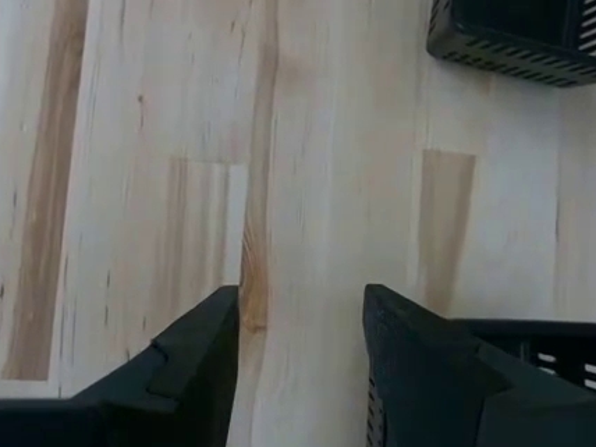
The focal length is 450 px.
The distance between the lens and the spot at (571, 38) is 277 millimeters.
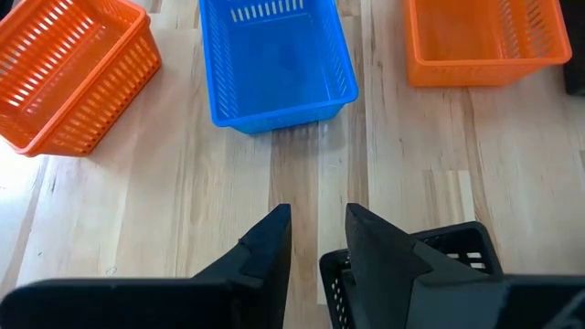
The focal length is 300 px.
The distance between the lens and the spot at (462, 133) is 270 millimeters.
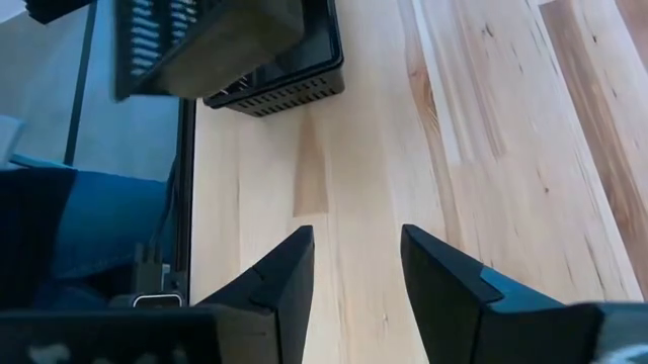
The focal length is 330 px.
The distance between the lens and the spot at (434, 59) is 255 millimeters.
